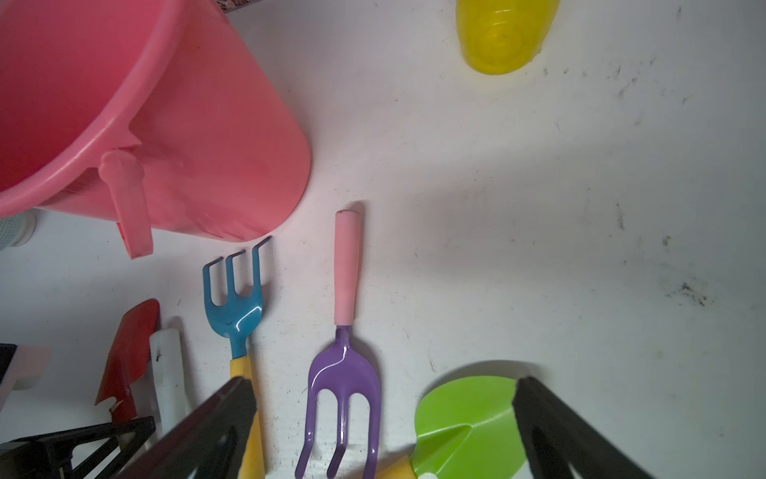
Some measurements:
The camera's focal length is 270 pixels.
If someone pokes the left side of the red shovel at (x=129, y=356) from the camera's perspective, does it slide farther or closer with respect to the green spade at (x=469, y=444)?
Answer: closer
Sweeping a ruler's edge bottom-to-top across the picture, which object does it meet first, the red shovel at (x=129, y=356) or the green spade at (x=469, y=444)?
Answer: the green spade
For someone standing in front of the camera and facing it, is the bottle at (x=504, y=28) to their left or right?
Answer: left
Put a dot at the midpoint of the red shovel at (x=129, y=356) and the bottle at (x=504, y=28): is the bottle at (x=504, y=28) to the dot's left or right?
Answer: right
